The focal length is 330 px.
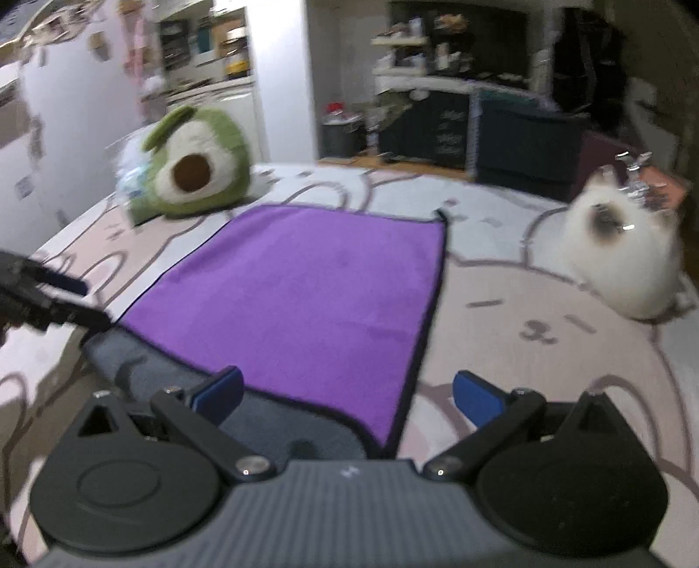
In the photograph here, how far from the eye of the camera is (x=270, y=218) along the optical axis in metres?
0.416

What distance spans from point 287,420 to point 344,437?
3.9 centimetres

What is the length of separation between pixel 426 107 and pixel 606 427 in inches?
81.99

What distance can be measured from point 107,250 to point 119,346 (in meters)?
0.277

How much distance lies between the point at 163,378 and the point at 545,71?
80.92 inches

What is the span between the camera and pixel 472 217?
41.0 cm

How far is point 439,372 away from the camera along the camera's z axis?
233 millimetres

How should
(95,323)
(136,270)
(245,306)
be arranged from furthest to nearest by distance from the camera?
(136,270) > (245,306) > (95,323)

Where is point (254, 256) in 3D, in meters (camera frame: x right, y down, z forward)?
(-0.106, -0.045, 0.353)

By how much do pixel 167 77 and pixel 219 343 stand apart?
145.27 inches

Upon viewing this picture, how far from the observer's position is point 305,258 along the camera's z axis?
0.345 metres

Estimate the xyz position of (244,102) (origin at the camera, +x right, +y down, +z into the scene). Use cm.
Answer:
(-76.6, -142.5, 200.1)

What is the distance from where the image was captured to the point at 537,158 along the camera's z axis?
2.951ft

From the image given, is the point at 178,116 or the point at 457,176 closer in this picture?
the point at 178,116

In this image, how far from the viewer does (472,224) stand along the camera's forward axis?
1.294ft

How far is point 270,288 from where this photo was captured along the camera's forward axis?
1.013 feet

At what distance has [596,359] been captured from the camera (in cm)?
22.2

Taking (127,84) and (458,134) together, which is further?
(458,134)

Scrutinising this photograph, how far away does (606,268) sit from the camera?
0.843ft

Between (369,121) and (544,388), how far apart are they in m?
2.284

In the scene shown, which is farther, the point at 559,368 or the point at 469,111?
the point at 469,111

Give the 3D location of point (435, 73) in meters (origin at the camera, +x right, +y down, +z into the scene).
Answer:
(0.527, -1.352, 1.585)

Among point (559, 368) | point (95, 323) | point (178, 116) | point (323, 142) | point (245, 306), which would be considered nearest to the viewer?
point (95, 323)
